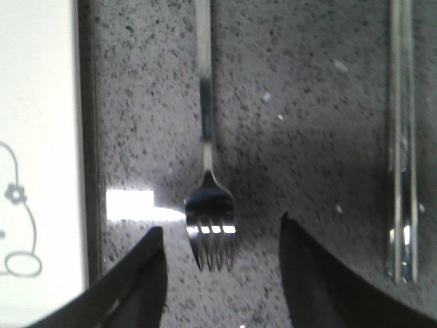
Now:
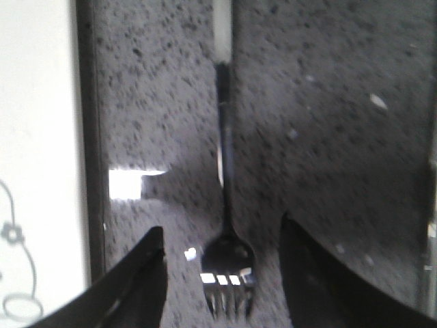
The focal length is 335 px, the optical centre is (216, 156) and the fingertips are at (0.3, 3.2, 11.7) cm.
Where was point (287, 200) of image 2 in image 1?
[263, 157]
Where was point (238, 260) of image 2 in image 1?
[219, 206]
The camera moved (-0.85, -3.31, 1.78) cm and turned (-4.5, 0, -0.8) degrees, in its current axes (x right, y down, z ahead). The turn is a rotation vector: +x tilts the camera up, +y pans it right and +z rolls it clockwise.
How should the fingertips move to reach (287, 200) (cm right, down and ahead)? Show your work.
Match in image 1: (263, 157)
Lens distortion: small
With the camera's turn undone = (263, 157) rotated by (4.5, 0, 0.8) degrees = (263, 131)
Parallax in y = 131 - 200 = -69 px
Pixels from centre = 131 - 156 = -25 px
Depth = (focal length × move down - pixels from centre × move ahead) / parallax = (335 × (-3.31) - (-25) × 1.78) / (-69) = (-1108.85 - (-44.5)) / (-69) = -1064.35 / (-69) = 15.4 cm
Right of the camera = (x - centre x) × depth / focal length = (287 - 216) × 15.4 / 335 = 3.3 cm
Down from the camera = (y - centre y) × depth / focal length = (200 - 156) × 15.4 / 335 = 2.0 cm
From the fingertips = (right, down, depth) - fingertips = (3.3, 2.0, 15.4) - (0.3, 3.2, 11.7) = (3.0, -1.2, 3.7) cm
Is that point where the fingertips would close? no
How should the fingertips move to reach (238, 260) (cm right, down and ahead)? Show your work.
Match in image 1: (219, 206)
Lens distortion: small
With the camera's turn undone = (219, 206) rotated by (4.5, 0, 0.8) degrees = (218, 179)
Parallax in y = 179 - 260 = -81 px
Pixels from centre = 179 - 156 = 23 px
Depth = (focal length × move down - pixels from centre × move ahead) / parallax = (335 × (-3.31) - 23 × 1.78) / (-81) = (-1108.85 - 40.94) / (-81) = -1149.79 / (-81) = 14.2 cm
Right of the camera = (x - centre x) × depth / focal length = (238 - 216) × 14.2 / 335 = 0.9 cm
Down from the camera = (y - centre y) × depth / focal length = (260 - 156) × 14.2 / 335 = 4.4 cm
From the fingertips = (right, down, depth) - fingertips = (0.9, 4.4, 14.2) - (0.3, 3.2, 11.7) = (0.6, 1.2, 2.5) cm
Is that point where the fingertips would close? no
